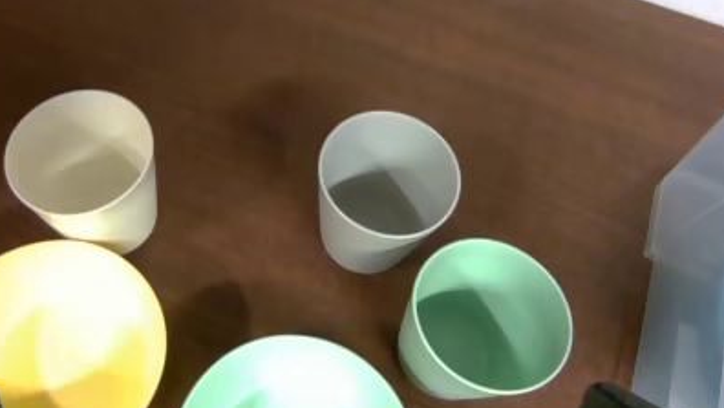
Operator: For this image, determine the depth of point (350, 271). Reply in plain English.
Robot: Its depth is about 15.1 inches.
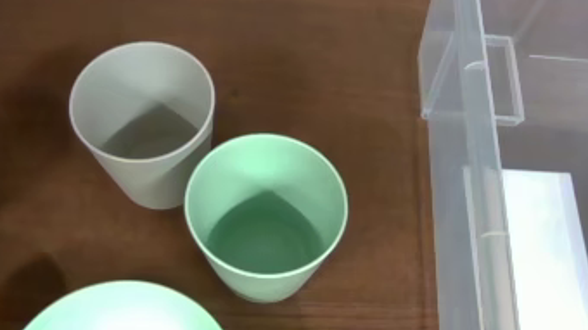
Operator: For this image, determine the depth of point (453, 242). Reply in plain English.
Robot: Its depth is about 12.0 inches.
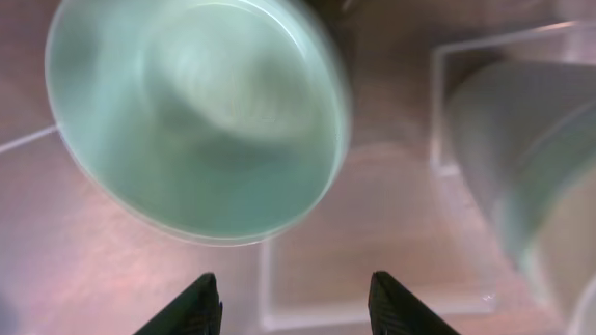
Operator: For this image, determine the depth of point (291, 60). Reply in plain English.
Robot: Its depth is about 7.1 inches.
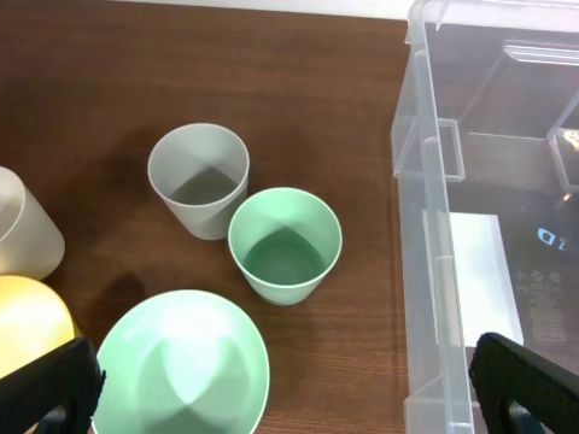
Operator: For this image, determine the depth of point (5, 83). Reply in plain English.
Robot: Its depth is about 17.8 inches.
